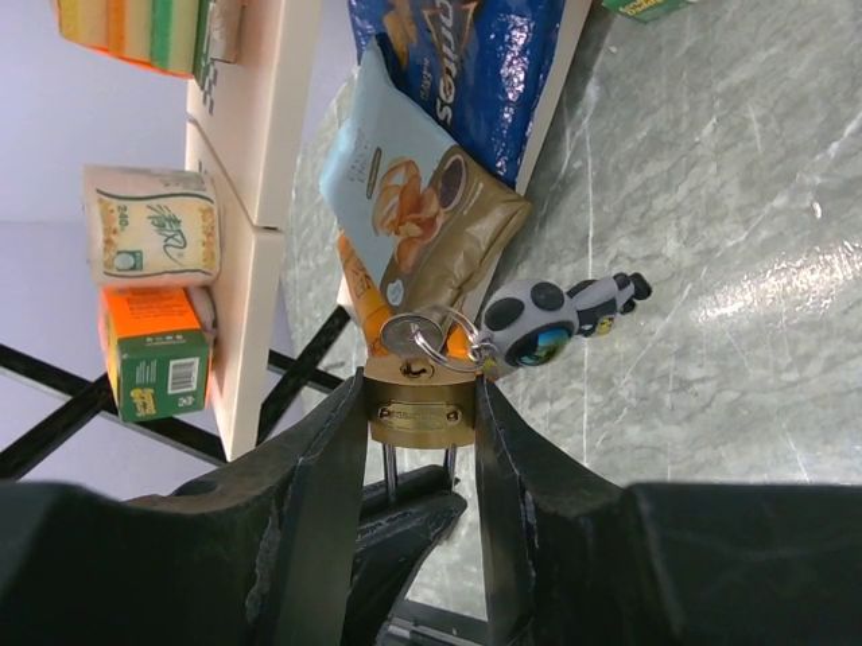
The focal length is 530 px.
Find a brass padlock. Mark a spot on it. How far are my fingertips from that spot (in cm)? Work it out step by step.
Where the fingertips would meet: pixel (421, 386), depth ≈ 14.9 cm
Brass padlock: pixel (420, 403), depth ≈ 13.8 cm
Forward = object depth - fingertip depth = 13.8 - 14.9 = -1.1 cm
Right of the fingertips ≈ 0.0 cm
Down from the fingertips ≈ 0.3 cm
Distance = sqrt(forward^2 + right^2 + down^2) = sqrt((-1.1)^2 + 0.0^2 + 0.3^2) = 1.1 cm
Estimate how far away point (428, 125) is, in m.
0.466
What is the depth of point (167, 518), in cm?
4.3
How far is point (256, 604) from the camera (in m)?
0.066
